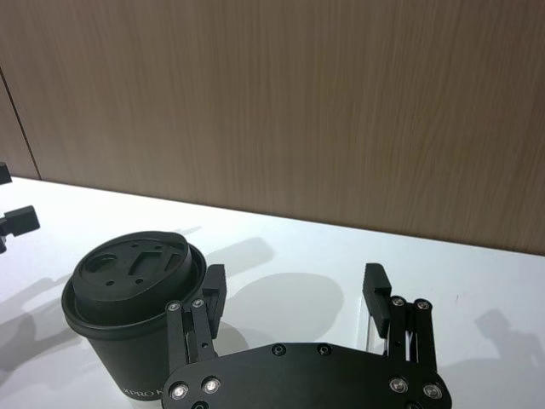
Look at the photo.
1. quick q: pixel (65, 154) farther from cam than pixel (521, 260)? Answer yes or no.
yes
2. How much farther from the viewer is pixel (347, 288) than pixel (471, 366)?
8.5 cm behind.
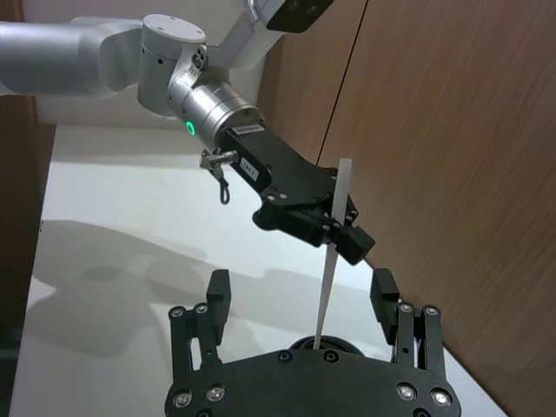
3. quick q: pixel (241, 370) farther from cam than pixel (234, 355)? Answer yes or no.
no
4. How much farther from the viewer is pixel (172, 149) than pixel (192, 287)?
36.9 cm behind.
